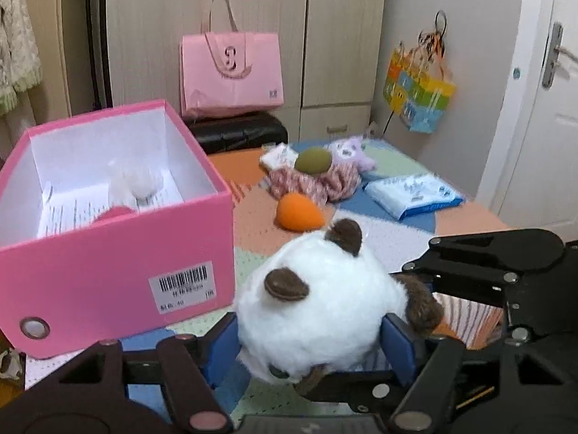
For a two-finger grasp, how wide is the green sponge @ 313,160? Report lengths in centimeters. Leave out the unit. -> 4.5
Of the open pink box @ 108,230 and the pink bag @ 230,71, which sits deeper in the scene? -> pink bag
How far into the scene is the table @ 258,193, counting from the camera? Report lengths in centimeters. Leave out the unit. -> 44.9
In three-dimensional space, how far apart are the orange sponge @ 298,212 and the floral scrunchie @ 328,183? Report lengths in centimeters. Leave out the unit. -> 7.5
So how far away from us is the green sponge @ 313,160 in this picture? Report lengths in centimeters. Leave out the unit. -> 42.0
